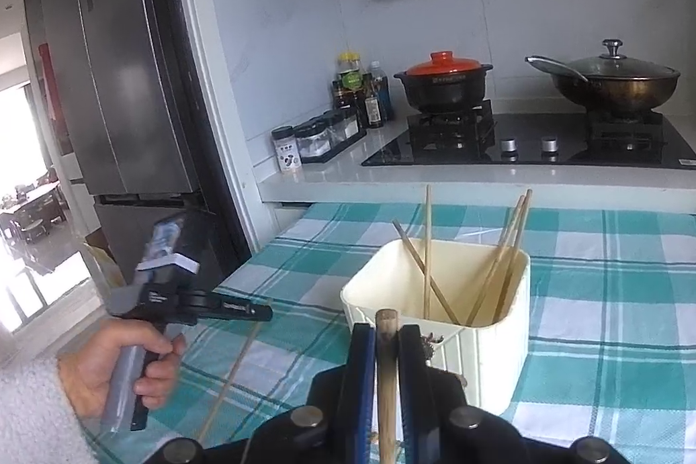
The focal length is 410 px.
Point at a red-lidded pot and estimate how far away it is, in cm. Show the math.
Pixel: (448, 83)
Endpoints: (402, 84), (485, 79)
Span in pixels = √((485 - 402)² + (84 - 79)²) = 83 px
Physical span ≈ 20.4 cm
Depth = focal length · physical span / span in pixels = 410 · 20.4 / 83 = 100.8 cm
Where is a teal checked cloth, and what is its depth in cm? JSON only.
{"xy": [660, 350], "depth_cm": 37.4}
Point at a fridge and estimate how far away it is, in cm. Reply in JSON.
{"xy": [130, 99], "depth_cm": 99.5}
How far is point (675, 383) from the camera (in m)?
0.33
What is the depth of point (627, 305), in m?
0.45
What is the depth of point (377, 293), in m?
0.43
